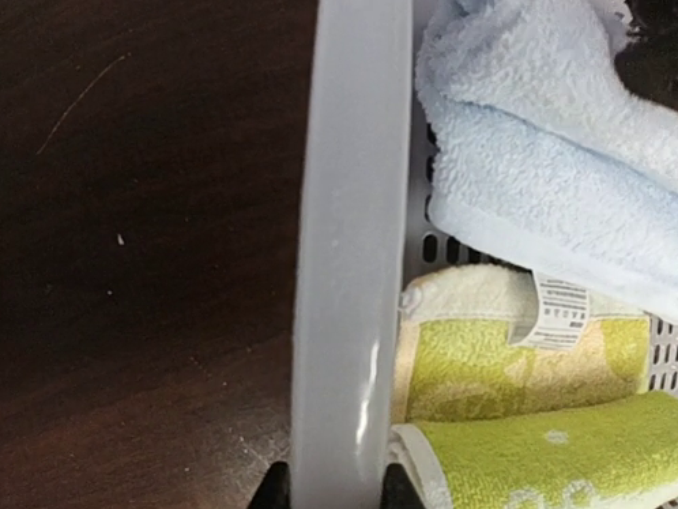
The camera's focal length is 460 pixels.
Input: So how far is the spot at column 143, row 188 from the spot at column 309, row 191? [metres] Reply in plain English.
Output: Approximately 0.122 meters.
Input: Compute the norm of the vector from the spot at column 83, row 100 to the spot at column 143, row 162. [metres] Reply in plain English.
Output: Estimated: 0.040 meters.
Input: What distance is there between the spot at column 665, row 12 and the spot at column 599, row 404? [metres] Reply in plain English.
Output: Estimated: 0.144 meters.
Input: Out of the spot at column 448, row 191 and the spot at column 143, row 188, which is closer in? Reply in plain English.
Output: The spot at column 448, row 191, by the look of it.
